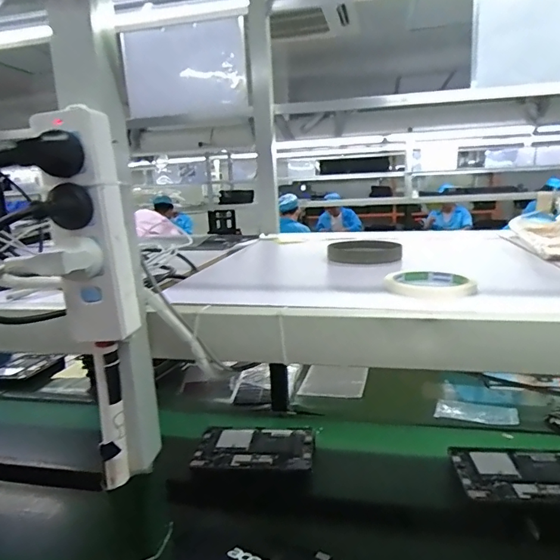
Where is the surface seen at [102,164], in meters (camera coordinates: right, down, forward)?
(-0.146, -0.095, 0.373)

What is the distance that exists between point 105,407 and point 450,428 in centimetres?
90.5

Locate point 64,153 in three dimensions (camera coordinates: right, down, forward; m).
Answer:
(-0.174, -0.102, 0.366)

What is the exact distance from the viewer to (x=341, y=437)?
107.0 cm

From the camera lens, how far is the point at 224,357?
45.6 centimetres

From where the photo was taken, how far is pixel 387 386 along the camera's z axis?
1.30m

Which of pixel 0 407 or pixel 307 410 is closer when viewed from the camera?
pixel 307 410

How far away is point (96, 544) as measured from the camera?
83.1cm

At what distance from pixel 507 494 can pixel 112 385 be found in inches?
29.35

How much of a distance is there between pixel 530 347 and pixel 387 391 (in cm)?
93.6

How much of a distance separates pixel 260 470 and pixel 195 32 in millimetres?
1084

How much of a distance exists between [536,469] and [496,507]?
0.15m

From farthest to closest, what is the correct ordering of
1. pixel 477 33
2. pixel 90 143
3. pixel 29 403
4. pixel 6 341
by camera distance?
1. pixel 29 403
2. pixel 477 33
3. pixel 6 341
4. pixel 90 143

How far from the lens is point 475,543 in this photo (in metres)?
0.76

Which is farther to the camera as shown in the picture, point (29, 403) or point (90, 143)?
point (29, 403)

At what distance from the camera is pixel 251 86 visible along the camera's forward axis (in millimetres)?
1070

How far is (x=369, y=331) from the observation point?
1.371 ft

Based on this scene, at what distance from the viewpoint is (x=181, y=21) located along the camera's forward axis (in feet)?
3.72

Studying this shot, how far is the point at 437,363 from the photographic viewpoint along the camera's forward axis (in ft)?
1.35

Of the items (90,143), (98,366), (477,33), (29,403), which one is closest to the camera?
(90,143)

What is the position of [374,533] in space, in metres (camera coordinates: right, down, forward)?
(0.167, 0.449, 0.804)

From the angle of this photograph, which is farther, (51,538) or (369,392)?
(369,392)

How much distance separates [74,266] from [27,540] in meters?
0.77
